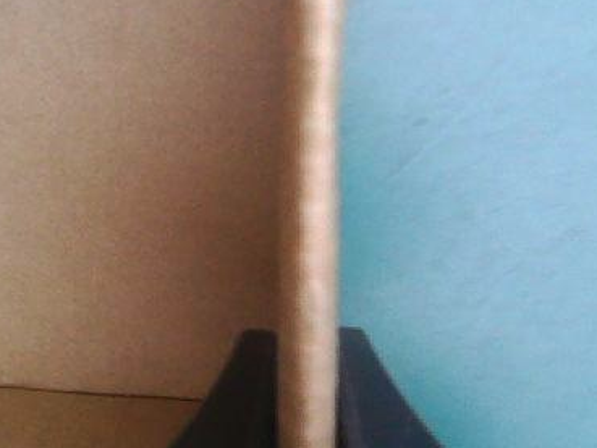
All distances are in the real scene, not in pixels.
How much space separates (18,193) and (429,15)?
0.373 feet

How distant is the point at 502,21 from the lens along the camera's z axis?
203mm

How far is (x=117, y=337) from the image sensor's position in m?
0.210

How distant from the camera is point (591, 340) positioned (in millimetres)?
223

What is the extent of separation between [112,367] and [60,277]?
0.089ft

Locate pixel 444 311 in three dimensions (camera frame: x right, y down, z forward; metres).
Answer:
(0.040, 0.024, 0.219)

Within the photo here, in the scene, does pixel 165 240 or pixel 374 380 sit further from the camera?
pixel 165 240

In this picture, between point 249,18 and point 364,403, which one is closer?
point 364,403

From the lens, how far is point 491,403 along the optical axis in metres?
0.226

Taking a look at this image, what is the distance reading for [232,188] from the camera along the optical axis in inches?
7.97

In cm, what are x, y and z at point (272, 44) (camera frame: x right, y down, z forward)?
(-0.6, -4.5, 19.6)

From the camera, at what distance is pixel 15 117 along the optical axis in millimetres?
198

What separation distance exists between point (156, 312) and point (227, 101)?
0.190ft

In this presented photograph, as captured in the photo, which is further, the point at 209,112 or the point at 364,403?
the point at 209,112

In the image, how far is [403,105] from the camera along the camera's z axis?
0.677 ft

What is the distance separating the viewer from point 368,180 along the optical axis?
210 mm

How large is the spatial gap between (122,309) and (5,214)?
3.8 centimetres

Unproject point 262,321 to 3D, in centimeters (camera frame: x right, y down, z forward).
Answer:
(-0.9, 2.5, 20.9)

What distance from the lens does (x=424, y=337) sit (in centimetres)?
22.1

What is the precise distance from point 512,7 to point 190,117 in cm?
8.7

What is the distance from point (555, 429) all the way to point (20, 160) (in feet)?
0.530
